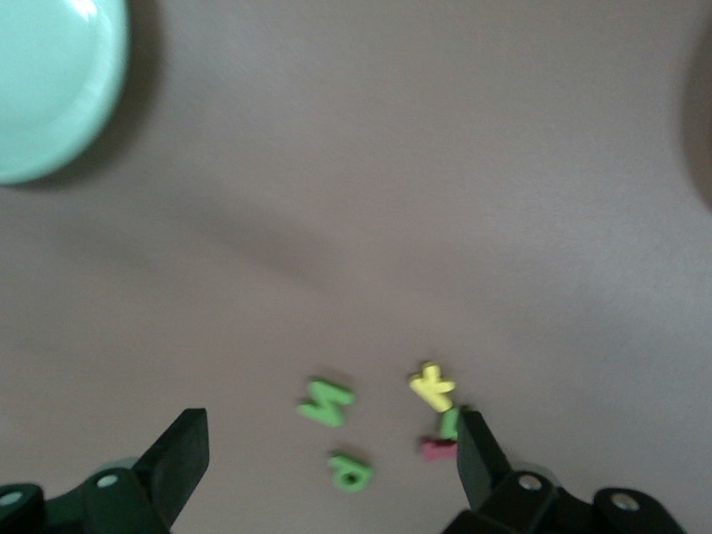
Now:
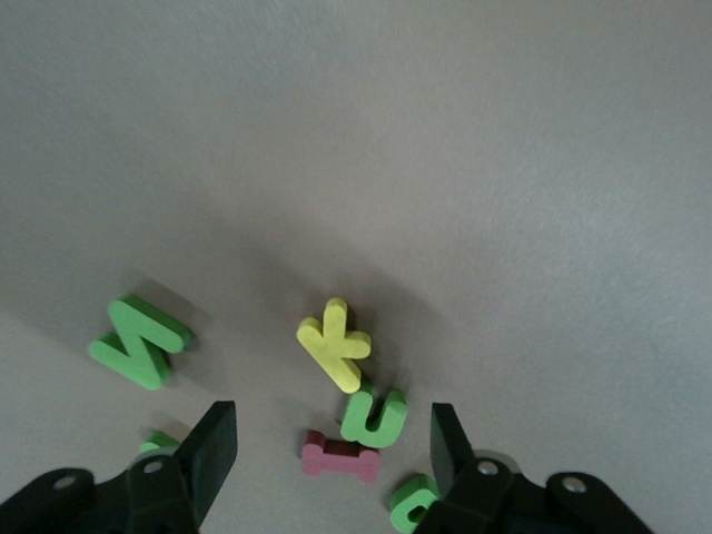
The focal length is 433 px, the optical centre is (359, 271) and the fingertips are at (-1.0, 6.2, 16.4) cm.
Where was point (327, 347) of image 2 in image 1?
[427, 389]
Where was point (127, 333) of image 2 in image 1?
[320, 398]
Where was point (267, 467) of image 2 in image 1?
[401, 462]
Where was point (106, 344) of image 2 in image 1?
[308, 405]
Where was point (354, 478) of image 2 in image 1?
[451, 461]
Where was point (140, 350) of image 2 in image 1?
[327, 406]
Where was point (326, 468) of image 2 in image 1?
[436, 456]
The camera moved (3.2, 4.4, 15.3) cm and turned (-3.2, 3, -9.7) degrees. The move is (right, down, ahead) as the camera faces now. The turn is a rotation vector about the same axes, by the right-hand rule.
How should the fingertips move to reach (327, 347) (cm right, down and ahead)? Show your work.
Same point in image 1: (427, 389)
Lens distortion: small
Corrected for the turn = (427, 389) rotated by (3.2, -3, 9.7) degrees = (385, 371)
Parallax in x = 385 - 327 = 58 px
Pixels from centre = 385 - 359 = 26 px
Depth = (focal length * move right - pixels from centre * move ahead) / parallax = (433 * 3.2 - 26 * 15.3) / 58 = (1385.6 - 397.8) / 58 = 987.8 / 58 = 17.0 cm
Right of the camera = (x - centre x) * depth / focal length = (327 - 359) * 17.0 / 433 = -1.3 cm
Down from the camera = (y - centre y) * depth / focal length = (347 - 271) * 17.0 / 433 = 3.0 cm
Offset = (right, down, depth) - fingertips = (-1.3, 3.0, 17.0) - (-1.0, 6.2, 16.4) = (-0.3, -3.2, 0.6) cm
Is that point where the fingertips would close? no
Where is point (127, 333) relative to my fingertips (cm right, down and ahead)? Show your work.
Same point in image 1: (320, 398)
Lens distortion: small
Corrected for the turn = (320, 398) rotated by (3.2, -3, 9.7) degrees = (279, 363)
Parallax in x = 279 - 127 = 152 px
Pixels from centre = 279 - 359 = -80 px
Depth = (focal length * move right - pixels from centre * move ahead) / parallax = (433 * 3.2 - (-80) * 15.3) / 152 = (1385.6 - (-1224)) / 152 = 2609.6 / 152 = 17.2 cm
Right of the camera = (x - centre x) * depth / focal length = (127 - 359) * 17.2 / 433 = -9.2 cm
Down from the camera = (y - centre y) * depth / focal length = (333 - 271) * 17.2 / 433 = 2.5 cm
Offset = (right, down, depth) - fingertips = (-9.2, 2.5, 17.2) - (-1.0, 6.2, 16.4) = (-8.2, -3.7, 0.8) cm
Is that point where the fingertips would close? no
